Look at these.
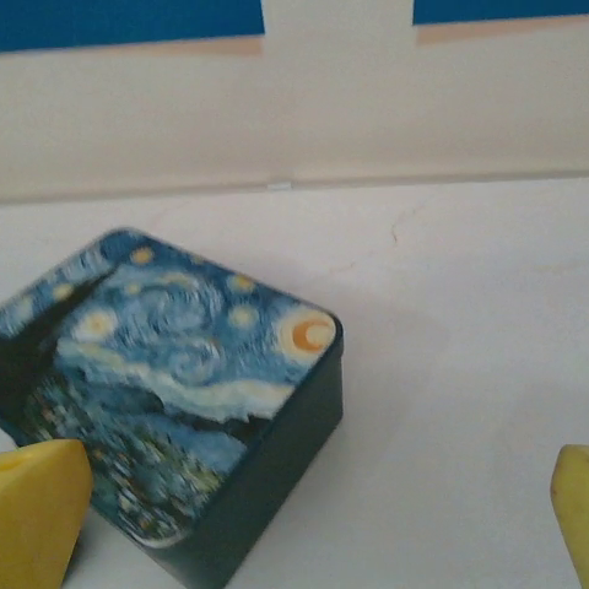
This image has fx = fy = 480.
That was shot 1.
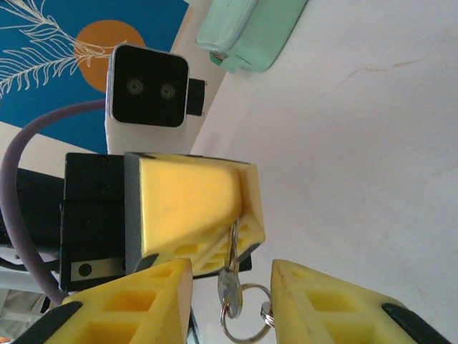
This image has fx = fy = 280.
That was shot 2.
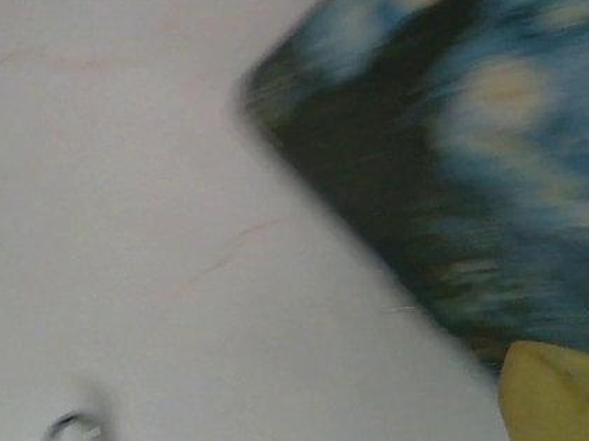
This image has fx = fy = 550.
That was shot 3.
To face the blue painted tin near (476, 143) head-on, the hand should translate 7.2 centimeters to the right and 0.9 centimeters up.
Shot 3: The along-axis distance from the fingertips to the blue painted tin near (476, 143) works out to 7.7 centimeters.
